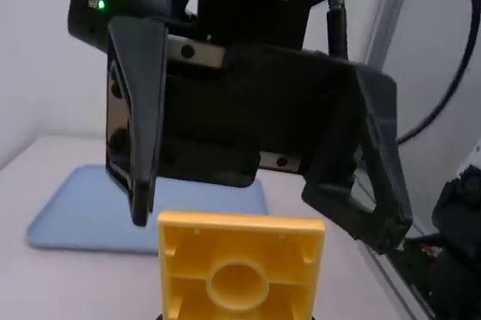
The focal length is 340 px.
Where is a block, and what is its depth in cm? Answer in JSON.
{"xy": [240, 273], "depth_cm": 6.9}
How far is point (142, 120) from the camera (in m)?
0.09
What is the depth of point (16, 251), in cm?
47.4
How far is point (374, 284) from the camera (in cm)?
50.1
